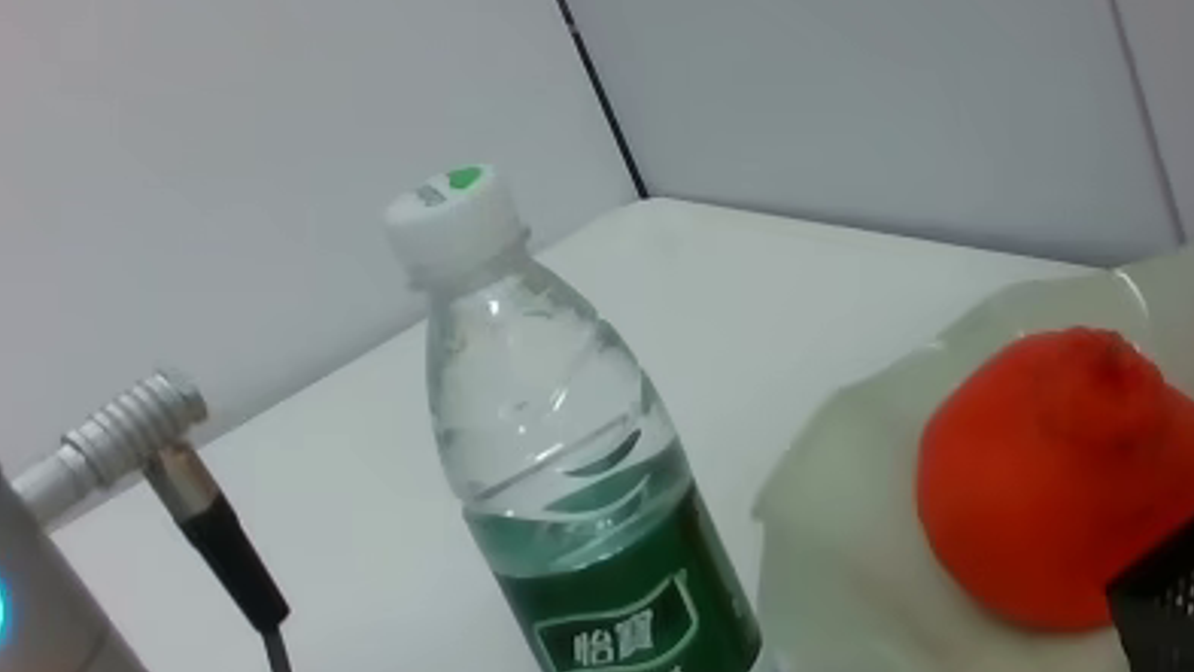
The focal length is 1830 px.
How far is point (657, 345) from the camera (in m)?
0.81
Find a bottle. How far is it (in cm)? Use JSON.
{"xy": [566, 469], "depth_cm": 45.7}
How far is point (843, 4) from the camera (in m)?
0.77
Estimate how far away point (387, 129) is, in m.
0.95
